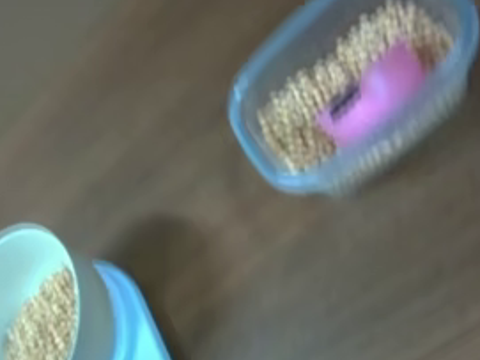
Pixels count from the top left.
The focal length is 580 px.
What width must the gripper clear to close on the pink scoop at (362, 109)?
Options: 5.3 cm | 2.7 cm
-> 2.7 cm
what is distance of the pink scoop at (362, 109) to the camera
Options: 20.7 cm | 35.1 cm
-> 35.1 cm
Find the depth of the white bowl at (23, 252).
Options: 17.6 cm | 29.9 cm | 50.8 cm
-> 50.8 cm
